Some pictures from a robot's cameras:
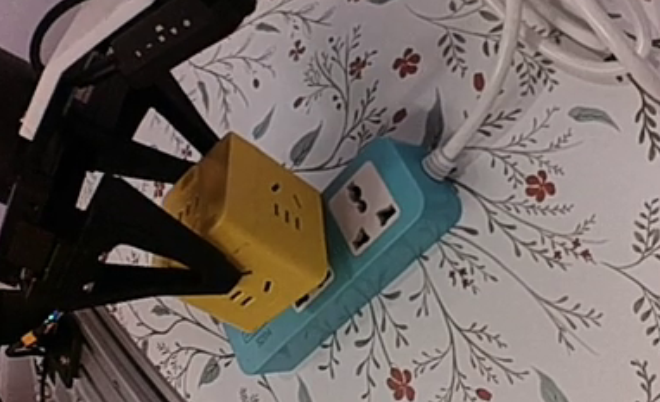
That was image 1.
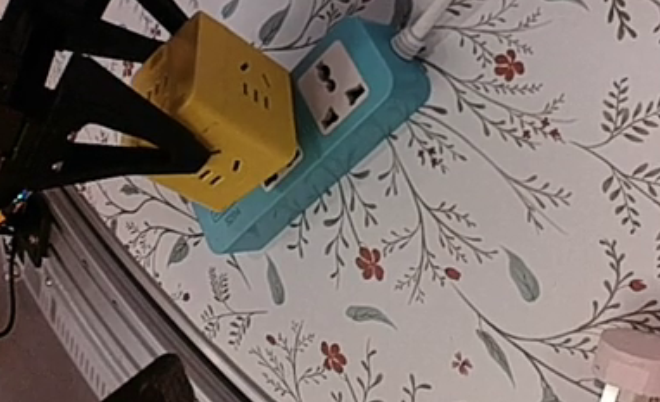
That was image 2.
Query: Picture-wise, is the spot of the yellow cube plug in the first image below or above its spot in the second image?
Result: below
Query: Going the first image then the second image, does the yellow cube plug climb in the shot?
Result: yes
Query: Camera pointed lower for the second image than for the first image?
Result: yes
